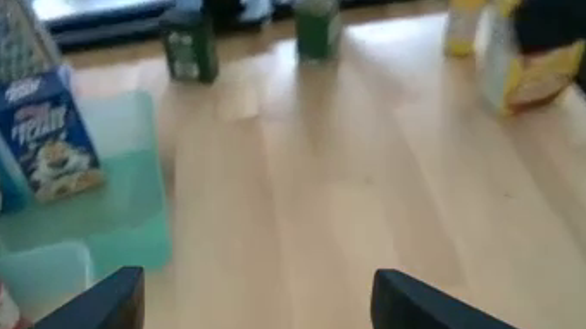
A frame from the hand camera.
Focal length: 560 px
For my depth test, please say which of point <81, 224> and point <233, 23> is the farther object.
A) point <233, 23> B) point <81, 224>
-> A
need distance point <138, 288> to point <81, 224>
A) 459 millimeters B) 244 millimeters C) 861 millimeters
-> A
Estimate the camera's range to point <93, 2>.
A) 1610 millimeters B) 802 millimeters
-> B
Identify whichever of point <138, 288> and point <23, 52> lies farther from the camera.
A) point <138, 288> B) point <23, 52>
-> B
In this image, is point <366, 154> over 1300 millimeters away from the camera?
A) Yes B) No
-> B
